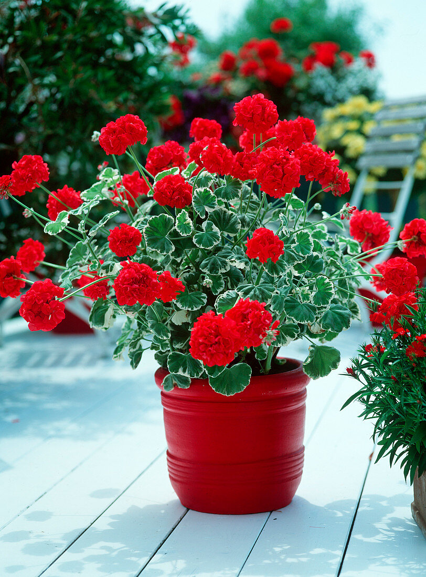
gripper aperture needed for the red flower cluster @ [42, 306]? Answer: 0.08 metres.
how wide would u say the red ceramic pot is Answer: 0.26 metres.
Could you tell me how far apart the red ceramic pot @ [236, 442] and the scalloped leaf @ [159, 234] really are? Answer: 0.37 metres.
Can you tell how far the red flower cluster @ [42, 306] is from the camera? Answer: 1.53 metres.
how long is the scalloped leaf @ [159, 234] actually, not in the image Answer: 0.06 metres.
